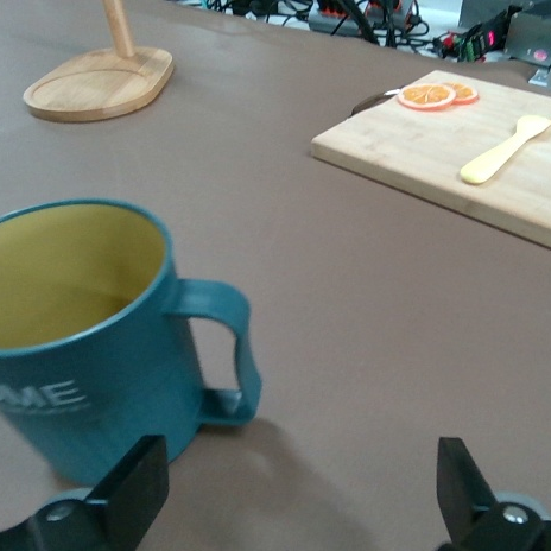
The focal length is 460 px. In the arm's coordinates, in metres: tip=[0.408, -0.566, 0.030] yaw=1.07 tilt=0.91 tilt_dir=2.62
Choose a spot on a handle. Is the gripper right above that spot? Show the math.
Handle: pixel (217, 302)
Going straight down, the gripper lands at: (305, 511)
Offset right in the picture ≈ -0.031 m
Offset up in the picture ≈ 0.039 m
Picture right, in the arm's axes = (cos(yaw), sin(yaw)) = (cos(1.07), sin(1.07)) = (0.480, 0.877)
Picture up, in the arm's axes = (-sin(yaw), cos(yaw)) = (-0.877, 0.480)
Move = offset right * picture right + offset up * picture up = -0.031 * (0.480, 0.877) + 0.039 * (-0.877, 0.480) = (-0.049, -0.008) m
New position = tip + move = (0.408, -0.566) + (-0.049, -0.008) = (0.359, -0.574) m
Distance to move = sqrt((-0.049)^2 + (-0.008)^2) = 0.050 m
Lined up (within 0.02 m)? 0.050 >= 0.02, so no
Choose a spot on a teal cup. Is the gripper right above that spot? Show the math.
Teal cup: pixel (70, 305)
Going straight down, the gripper lands at: (305, 511)
Offset right in the picture ≈ -0.111 m
Offset up in the picture ≈ 0.073 m
Picture right, in the arm's axes = (cos(yaw), sin(yaw)) = (cos(1.07), sin(1.07)) = (0.480, 0.877)
Picture up, in the arm's axes = (-sin(yaw), cos(yaw)) = (-0.877, 0.480)
Move = offset right * picture right + offset up * picture up = -0.111 * (0.480, 0.877) + 0.073 * (-0.877, 0.480) = (-0.117, -0.062) m
New position = tip + move = (0.408, -0.566) + (-0.117, -0.062) = (0.291, -0.628) m
Distance to move = sqrt((-0.117)^2 + (-0.062)^2) = 0.132 m
Lined up (within 0.02 m)? 0.132 >= 0.02, so no
